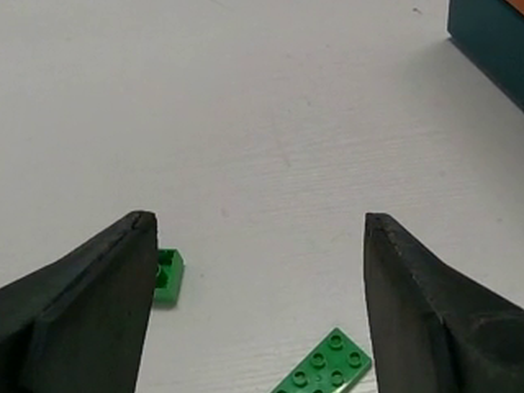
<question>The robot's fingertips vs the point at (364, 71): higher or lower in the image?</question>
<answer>Lower</answer>
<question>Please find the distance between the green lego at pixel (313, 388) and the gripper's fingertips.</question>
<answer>Approximately 11.0 in</answer>
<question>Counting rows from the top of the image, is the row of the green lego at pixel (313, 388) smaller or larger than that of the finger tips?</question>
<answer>Larger</answer>
